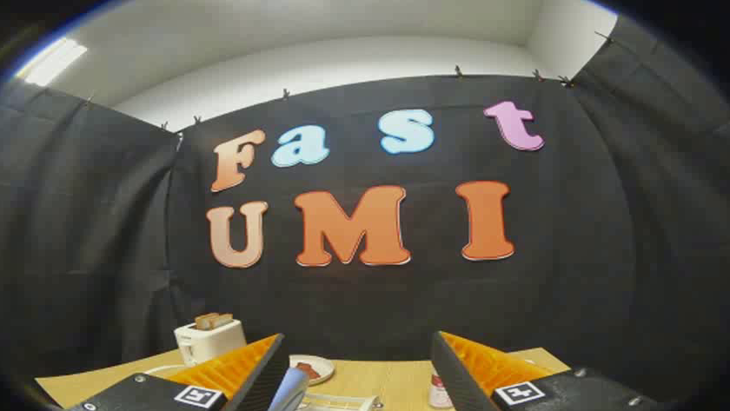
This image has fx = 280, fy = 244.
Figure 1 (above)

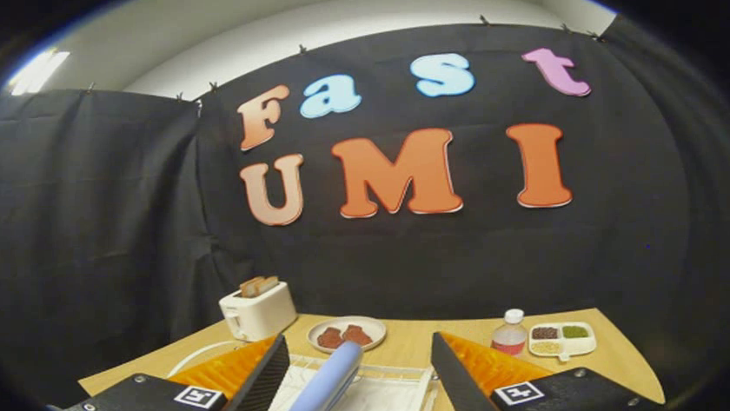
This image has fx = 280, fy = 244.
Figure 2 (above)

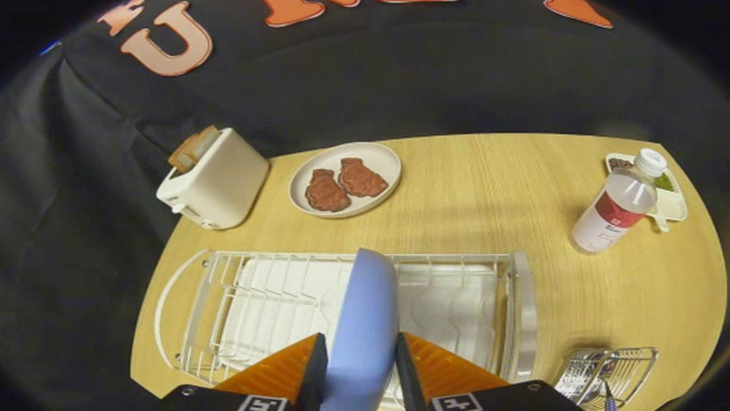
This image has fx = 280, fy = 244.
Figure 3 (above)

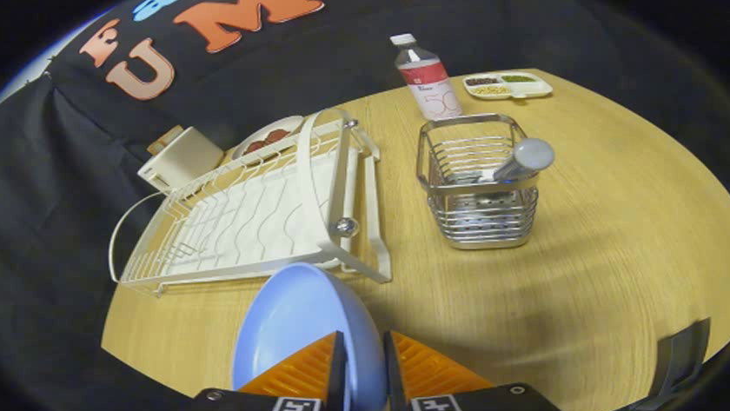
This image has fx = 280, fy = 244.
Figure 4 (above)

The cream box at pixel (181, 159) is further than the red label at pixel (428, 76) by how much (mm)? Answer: 214 millimetres
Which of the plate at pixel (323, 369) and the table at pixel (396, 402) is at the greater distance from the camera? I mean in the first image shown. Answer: the plate
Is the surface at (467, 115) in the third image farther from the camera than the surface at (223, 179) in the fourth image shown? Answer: no
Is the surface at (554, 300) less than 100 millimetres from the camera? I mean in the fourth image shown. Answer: no
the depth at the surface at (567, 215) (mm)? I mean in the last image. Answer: 226 millimetres
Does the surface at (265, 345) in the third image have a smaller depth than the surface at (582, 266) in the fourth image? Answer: no
